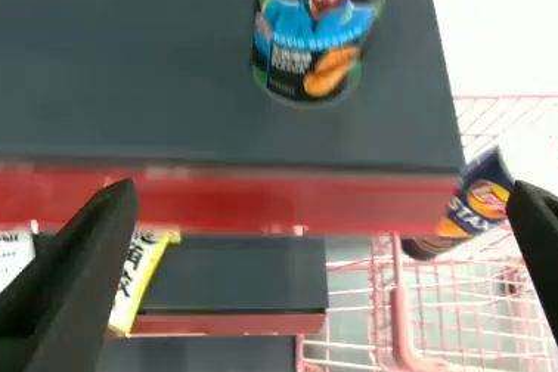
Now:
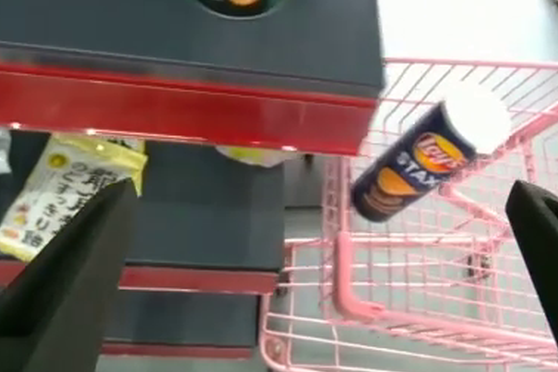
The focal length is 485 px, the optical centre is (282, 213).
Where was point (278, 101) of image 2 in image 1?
[358, 189]
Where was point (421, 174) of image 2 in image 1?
[474, 220]
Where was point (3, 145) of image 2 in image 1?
hidden
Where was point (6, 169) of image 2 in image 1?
hidden
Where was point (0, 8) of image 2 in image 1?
[75, 113]
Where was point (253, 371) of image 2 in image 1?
out of view
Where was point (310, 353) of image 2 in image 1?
out of view
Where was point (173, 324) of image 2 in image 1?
[210, 356]
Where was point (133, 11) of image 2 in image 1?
[206, 105]
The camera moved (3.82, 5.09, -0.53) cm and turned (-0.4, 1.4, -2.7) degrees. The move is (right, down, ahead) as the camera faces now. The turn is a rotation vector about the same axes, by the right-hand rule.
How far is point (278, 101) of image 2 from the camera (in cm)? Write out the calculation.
In image 1: (358, 189)
Lens distortion: small
Corrected for the turn = (358, 189) rotated by (0.4, -1.4, 2.7) degrees = (347, 189)
Shift in y = 189 − 101 = 88 px
Pixels from centre = 189 − 213 = -24 px
Depth = (focal length × move down − pixels from centre × move ahead) ÷ shift = (485 × 5.09 − (-24) × (-0.53)) ÷ 88 = (2468.65 − 12.72) ÷ 88 = 2455.93 ÷ 88 = 27.9 cm
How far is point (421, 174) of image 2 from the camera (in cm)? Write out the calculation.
In image 1: (474, 220)
Lens distortion: small
Corrected for the turn = (474, 220) rotated by (0.4, -1.4, 2.7) degrees = (460, 225)
Shift in y = 225 − 174 = 51 px
Pixels from centre = 225 − 213 = 12 px
Depth = (focal length × move down − pixels from centre × move ahead) ÷ shift = (485 × 5.09 − 12 × (-0.53)) ÷ 51 = (2468.65 − (-6.36)) ÷ 51 = 2475.01 ÷ 51 = 48.5 cm
